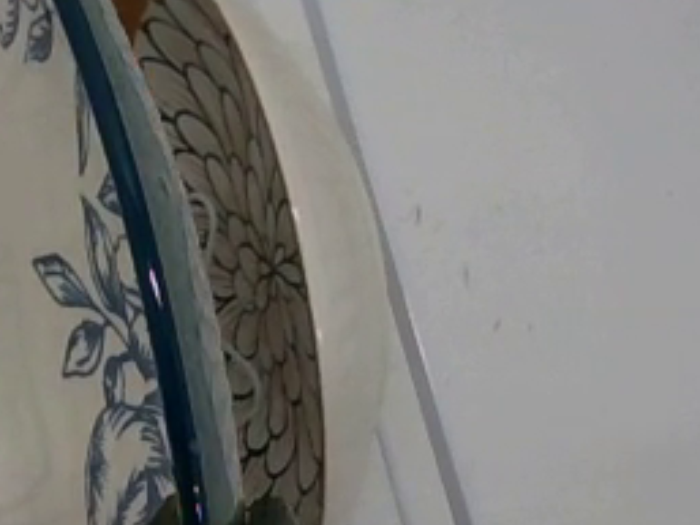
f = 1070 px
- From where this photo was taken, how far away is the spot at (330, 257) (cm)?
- Somewhere near 25 cm.
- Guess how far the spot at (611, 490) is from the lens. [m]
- It's about 0.53 m away.
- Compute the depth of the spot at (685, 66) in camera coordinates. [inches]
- Roughly 25 in from the viewpoint.
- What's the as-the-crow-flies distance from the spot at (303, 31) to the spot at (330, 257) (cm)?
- Straight line: 29 cm.
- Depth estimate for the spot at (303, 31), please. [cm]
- That's 53 cm.
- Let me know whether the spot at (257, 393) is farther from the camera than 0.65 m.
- No.
